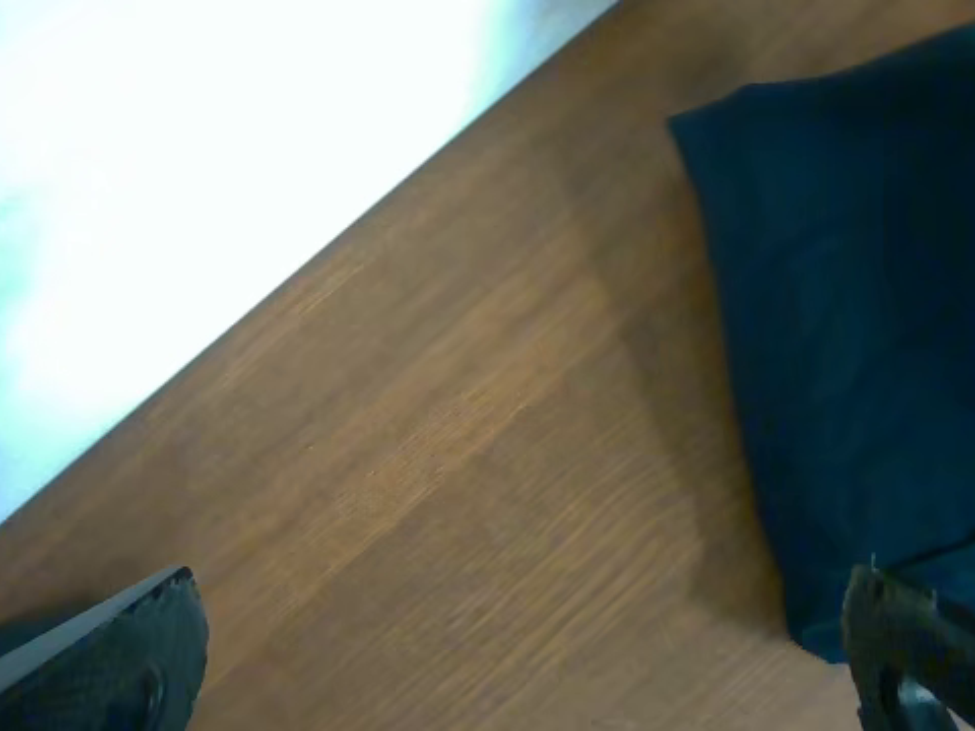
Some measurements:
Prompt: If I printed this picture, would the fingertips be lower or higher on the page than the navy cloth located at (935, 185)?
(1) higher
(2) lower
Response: 2

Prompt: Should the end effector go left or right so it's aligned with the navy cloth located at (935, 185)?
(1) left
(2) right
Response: 2

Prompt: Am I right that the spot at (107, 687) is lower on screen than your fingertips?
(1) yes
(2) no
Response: 1

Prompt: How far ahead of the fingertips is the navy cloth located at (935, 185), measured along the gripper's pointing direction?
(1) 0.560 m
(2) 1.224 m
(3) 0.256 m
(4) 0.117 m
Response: 3

